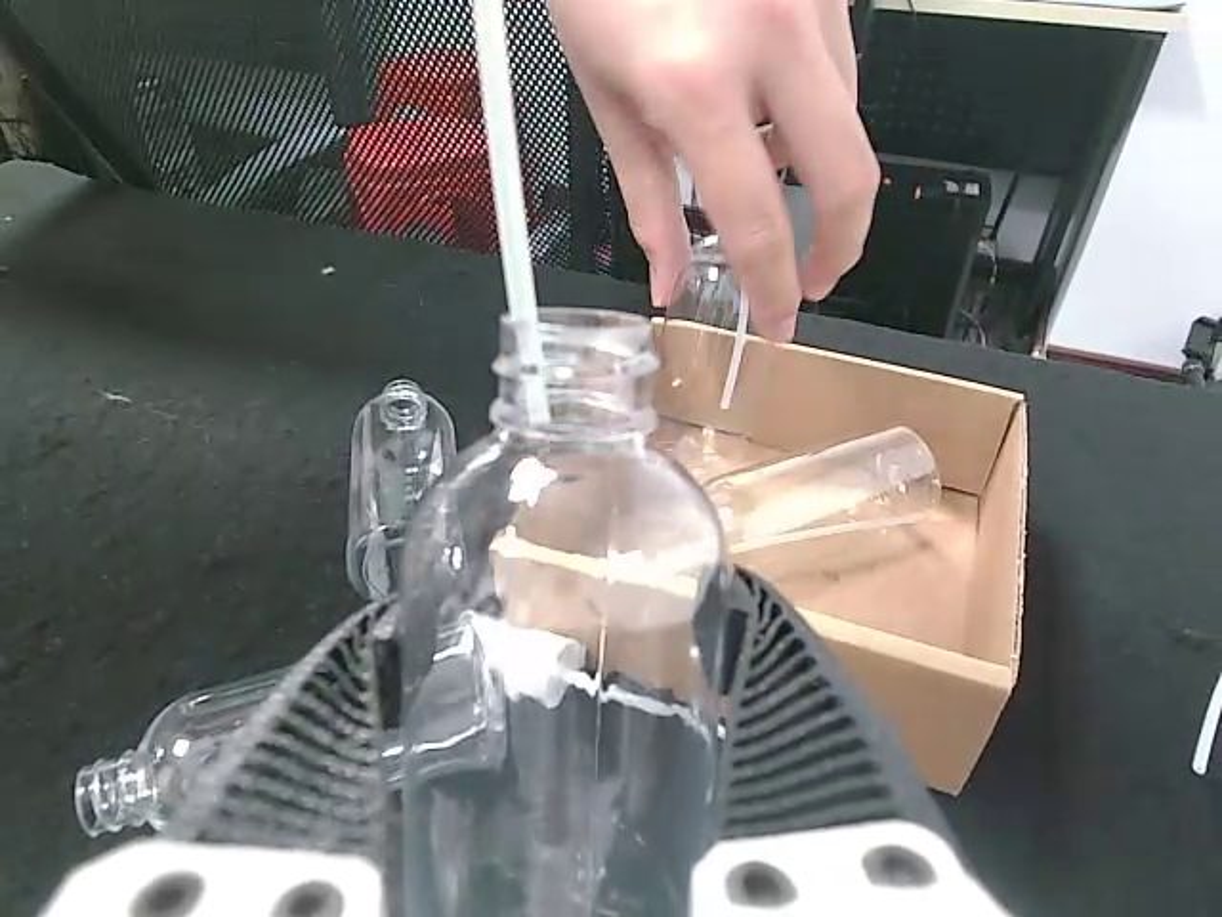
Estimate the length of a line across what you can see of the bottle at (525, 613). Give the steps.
Physical size ≈ 4.7 cm
Opposite edges: (401, 613), (718, 613)
Size in the image = 718 - 401 = 317 px
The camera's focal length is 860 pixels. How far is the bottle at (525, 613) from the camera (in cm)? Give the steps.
Depth = focal length × physical size / size in the image = 860 × 4.7 / 317 = 12.8 cm
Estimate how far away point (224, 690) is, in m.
0.27
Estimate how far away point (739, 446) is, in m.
0.38
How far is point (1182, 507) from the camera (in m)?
0.33
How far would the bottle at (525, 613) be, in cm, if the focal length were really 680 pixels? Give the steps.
Depth = focal length × physical size / size in the image = 680 × 4.7 / 317 = 10.1 cm
